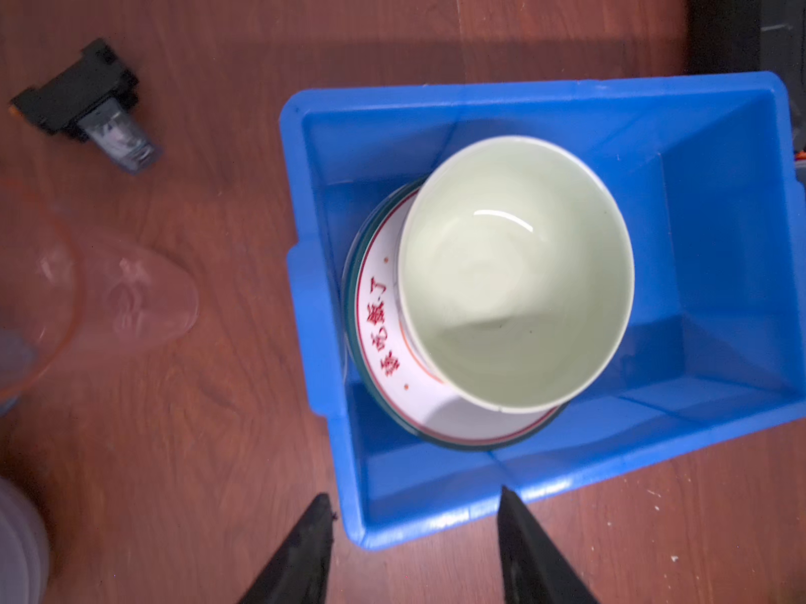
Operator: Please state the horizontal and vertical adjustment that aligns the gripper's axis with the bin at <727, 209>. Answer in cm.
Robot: You'd move 28 cm to the right and 3 cm up.
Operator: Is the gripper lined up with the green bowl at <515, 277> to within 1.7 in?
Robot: no
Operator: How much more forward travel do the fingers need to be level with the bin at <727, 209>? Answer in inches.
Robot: It's 9 in.
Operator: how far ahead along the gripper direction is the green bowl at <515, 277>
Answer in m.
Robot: 0.17 m or so.
